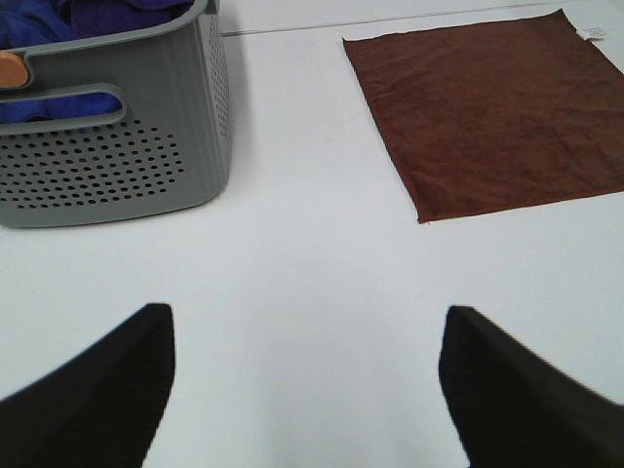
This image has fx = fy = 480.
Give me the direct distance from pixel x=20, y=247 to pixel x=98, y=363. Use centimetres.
42.8

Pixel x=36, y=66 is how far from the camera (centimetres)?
31.9

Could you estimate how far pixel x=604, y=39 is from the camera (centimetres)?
66.5

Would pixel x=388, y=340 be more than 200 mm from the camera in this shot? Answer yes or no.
Yes

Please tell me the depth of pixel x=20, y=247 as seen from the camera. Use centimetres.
44.8

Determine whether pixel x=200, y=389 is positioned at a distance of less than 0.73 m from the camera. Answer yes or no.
Yes

